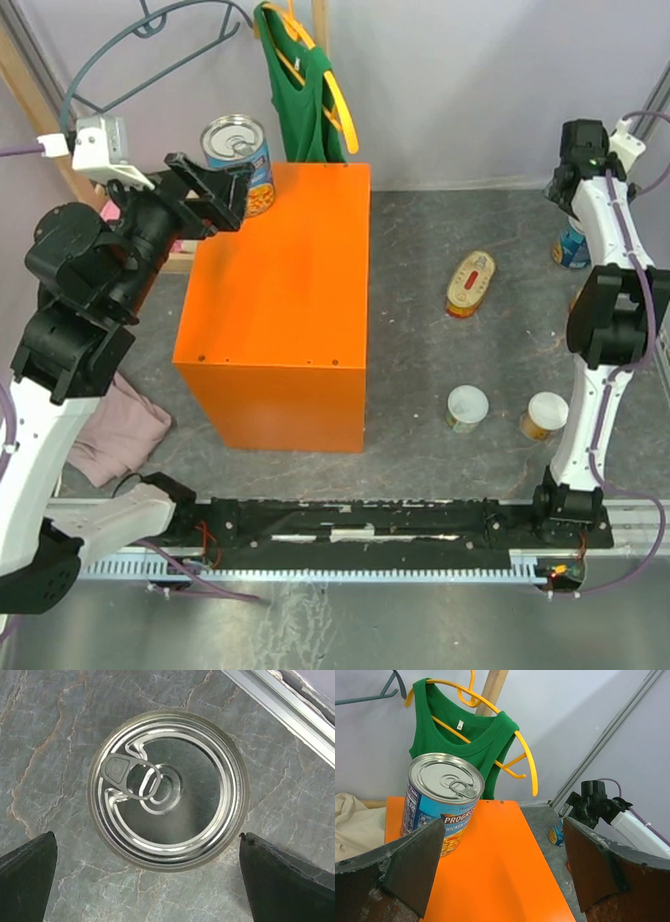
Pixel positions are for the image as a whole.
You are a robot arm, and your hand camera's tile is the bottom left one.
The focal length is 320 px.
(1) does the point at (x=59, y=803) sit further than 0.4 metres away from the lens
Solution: no
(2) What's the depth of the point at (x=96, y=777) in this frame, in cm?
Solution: ~16.8 centimetres
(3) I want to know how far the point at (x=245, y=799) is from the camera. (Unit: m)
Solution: ~0.172 metres
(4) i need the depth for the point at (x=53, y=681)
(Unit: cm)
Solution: ~27.0 centimetres
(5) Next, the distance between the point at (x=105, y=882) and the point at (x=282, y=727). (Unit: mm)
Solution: ~205 millimetres
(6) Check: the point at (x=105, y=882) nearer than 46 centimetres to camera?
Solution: yes
